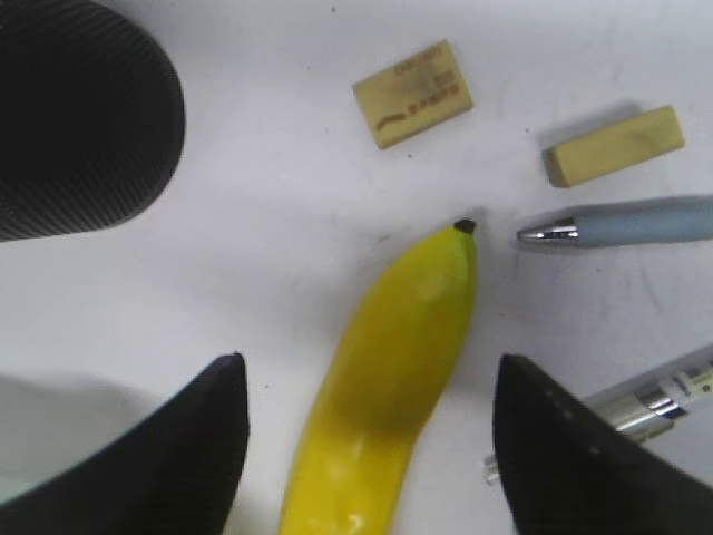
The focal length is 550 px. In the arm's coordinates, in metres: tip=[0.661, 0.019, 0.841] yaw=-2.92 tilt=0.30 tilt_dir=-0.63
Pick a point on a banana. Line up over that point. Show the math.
Banana: pixel (406, 333)
Spot straight below the gripper: (396, 346)
Gap right in the image ~ 0.003 m
Gap up in the image ~ 0.004 m
Image right, in the arm's axes = (cos(yaw), sin(yaw)) = (cos(-2.92), sin(-2.92)) = (-0.976, -0.220)
Image up, in the arm's axes = (-sin(yaw), cos(yaw)) = (0.220, -0.976)
Move = gap right * image right + gap up * image up = 0.003 * (-0.976, -0.220) + 0.004 * (0.220, -0.976) = (-0.002, -0.005) m
Goal = tip + move = (0.661, 0.019) + (-0.002, -0.005) = (0.659, 0.014) m
Length of the move = sqrt((-0.002)**2 + (-0.005)**2) = 0.005 m
Lined up before moving (within 0.02 m)? 0.005 < 0.02, so yes
